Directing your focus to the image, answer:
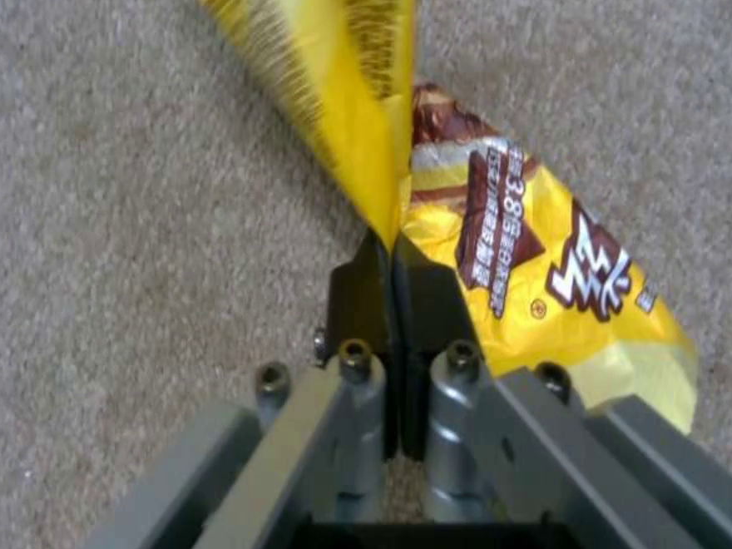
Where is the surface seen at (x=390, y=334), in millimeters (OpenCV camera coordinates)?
(6, 11, 104)

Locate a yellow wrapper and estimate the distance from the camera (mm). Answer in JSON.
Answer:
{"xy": [487, 240], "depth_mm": 129}

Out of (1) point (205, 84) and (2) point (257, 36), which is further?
(1) point (205, 84)

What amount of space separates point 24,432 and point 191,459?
97mm

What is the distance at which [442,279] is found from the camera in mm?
116

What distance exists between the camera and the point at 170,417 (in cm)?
12.9

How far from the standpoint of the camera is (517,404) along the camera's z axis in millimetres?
76

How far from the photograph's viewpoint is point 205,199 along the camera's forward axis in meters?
0.14

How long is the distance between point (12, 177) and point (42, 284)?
0.099 ft

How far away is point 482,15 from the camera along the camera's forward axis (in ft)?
0.48

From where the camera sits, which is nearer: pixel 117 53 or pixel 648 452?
pixel 648 452

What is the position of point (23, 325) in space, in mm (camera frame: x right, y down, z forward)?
(-111, 13, 130)

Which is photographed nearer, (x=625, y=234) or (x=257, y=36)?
(x=257, y=36)

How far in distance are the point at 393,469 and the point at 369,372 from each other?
1.92 inches

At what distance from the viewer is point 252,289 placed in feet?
0.44

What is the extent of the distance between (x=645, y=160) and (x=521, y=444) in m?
0.11

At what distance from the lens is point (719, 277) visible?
13.8 cm

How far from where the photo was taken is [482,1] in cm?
14.6
